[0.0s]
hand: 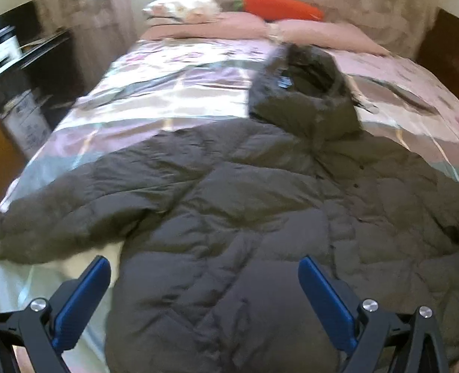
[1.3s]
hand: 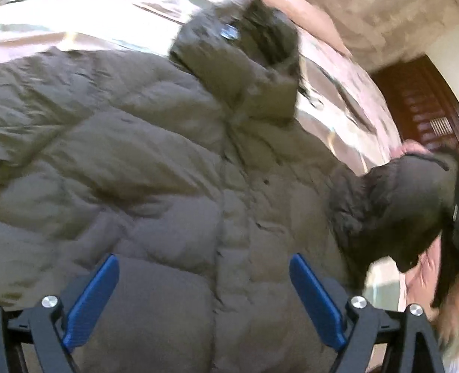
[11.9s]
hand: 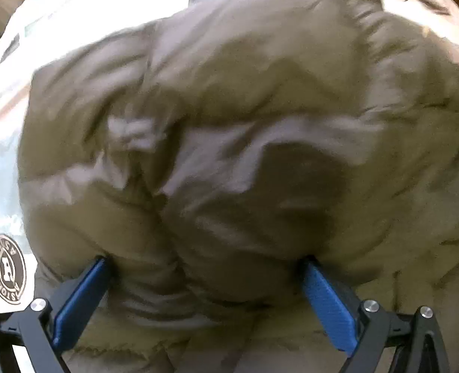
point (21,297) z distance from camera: 145mm
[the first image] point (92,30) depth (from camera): 1072mm
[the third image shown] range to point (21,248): 159mm
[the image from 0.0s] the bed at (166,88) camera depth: 621mm
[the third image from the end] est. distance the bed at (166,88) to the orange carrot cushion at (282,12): 989mm
